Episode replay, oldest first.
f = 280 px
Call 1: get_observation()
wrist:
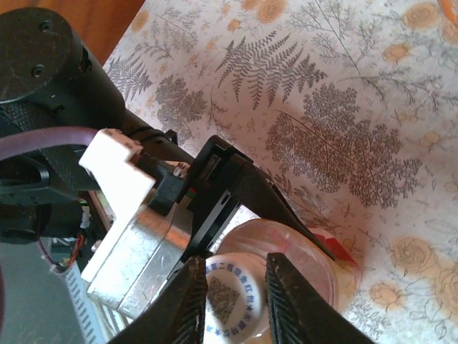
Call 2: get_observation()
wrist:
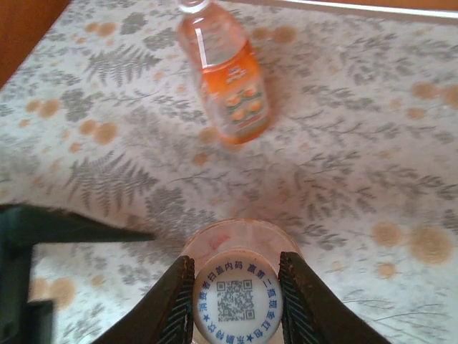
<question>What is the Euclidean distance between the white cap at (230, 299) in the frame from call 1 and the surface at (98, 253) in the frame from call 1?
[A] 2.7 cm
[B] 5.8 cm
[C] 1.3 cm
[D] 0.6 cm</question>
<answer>[B] 5.8 cm</answer>
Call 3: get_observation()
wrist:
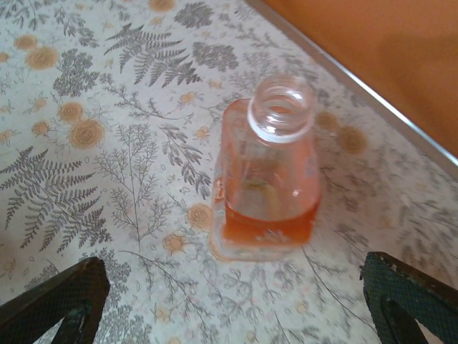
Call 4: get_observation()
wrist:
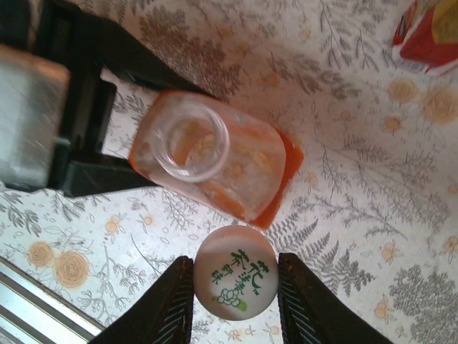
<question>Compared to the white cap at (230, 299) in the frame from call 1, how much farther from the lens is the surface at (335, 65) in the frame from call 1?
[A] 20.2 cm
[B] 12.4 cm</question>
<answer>[A] 20.2 cm</answer>
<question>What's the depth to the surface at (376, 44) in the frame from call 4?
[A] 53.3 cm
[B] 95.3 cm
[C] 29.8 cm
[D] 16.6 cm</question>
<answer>[C] 29.8 cm</answer>
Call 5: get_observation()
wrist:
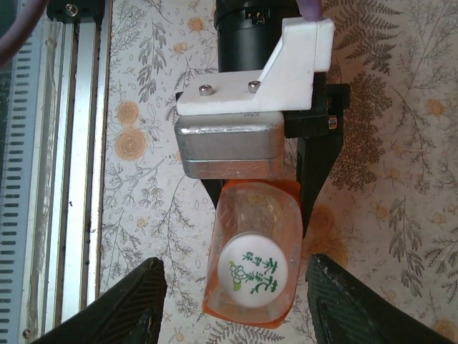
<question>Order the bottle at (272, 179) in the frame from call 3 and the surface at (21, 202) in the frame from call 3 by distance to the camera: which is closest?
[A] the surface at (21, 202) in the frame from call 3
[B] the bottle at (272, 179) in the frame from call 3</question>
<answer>[B] the bottle at (272, 179) in the frame from call 3</answer>
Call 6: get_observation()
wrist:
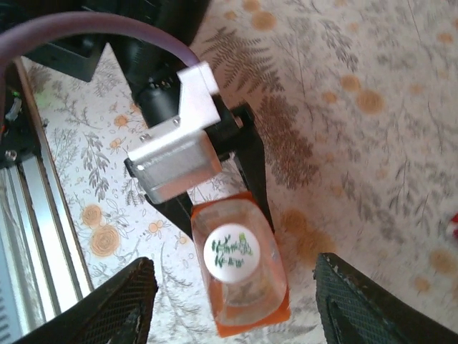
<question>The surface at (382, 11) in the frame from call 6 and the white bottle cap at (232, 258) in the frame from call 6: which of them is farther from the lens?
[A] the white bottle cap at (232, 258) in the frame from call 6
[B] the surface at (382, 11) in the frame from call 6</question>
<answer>[B] the surface at (382, 11) in the frame from call 6</answer>
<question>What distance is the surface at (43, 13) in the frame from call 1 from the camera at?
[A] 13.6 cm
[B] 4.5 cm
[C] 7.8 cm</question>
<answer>[A] 13.6 cm</answer>
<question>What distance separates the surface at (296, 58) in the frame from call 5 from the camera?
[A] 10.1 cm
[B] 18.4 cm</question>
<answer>[A] 10.1 cm</answer>
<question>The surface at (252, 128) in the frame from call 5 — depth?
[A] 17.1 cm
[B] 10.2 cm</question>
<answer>[B] 10.2 cm</answer>
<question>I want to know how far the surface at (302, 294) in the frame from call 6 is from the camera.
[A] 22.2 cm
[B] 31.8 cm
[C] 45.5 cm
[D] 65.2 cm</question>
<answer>[B] 31.8 cm</answer>
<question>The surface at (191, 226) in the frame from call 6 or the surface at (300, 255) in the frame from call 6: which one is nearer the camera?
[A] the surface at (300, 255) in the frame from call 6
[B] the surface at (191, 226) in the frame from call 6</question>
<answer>[B] the surface at (191, 226) in the frame from call 6</answer>
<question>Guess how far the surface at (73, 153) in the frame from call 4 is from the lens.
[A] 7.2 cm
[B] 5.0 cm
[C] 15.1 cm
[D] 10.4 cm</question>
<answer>[C] 15.1 cm</answer>
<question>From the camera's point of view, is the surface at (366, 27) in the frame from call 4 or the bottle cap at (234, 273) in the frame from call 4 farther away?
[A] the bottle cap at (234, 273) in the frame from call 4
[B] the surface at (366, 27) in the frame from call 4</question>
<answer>[B] the surface at (366, 27) in the frame from call 4</answer>
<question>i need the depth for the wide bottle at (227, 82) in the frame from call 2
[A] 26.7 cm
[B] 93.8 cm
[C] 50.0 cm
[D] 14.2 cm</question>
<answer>[A] 26.7 cm</answer>
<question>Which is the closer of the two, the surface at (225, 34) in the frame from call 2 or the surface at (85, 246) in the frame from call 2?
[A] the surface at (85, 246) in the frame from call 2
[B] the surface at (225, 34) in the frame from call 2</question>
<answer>[B] the surface at (225, 34) in the frame from call 2</answer>
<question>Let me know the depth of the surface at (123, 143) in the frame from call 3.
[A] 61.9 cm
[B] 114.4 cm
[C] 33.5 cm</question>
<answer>[C] 33.5 cm</answer>
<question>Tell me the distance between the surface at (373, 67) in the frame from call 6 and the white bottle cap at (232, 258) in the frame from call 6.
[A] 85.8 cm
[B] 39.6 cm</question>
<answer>[B] 39.6 cm</answer>
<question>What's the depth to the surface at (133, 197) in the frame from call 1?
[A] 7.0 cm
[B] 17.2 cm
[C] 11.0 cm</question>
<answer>[C] 11.0 cm</answer>
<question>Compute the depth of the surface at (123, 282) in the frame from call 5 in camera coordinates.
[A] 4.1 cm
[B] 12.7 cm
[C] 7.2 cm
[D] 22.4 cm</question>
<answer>[C] 7.2 cm</answer>
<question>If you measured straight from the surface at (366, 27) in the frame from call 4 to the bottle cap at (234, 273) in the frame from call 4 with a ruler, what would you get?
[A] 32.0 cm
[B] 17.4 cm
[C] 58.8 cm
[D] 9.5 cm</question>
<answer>[A] 32.0 cm</answer>
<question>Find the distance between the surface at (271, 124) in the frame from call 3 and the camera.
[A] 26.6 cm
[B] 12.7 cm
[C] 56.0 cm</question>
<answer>[B] 12.7 cm</answer>
